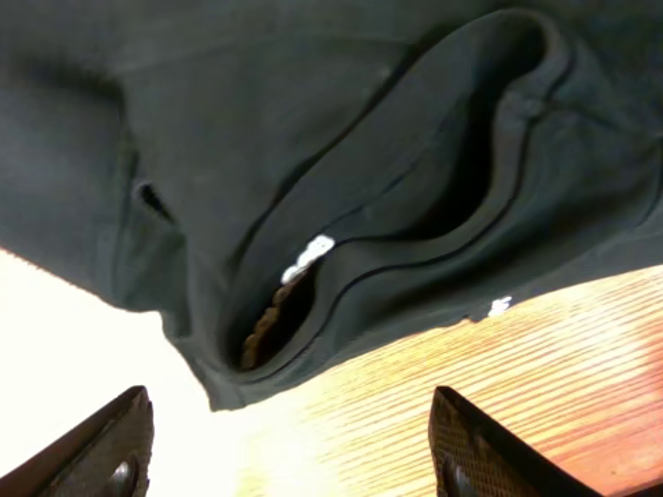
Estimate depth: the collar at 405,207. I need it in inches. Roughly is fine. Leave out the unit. 7
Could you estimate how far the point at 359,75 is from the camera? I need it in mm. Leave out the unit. 148
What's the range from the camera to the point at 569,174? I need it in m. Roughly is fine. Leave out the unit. 0.18
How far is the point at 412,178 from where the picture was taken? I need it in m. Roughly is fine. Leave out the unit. 0.17
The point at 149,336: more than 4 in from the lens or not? Yes.
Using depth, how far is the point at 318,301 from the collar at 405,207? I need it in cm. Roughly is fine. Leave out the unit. 5
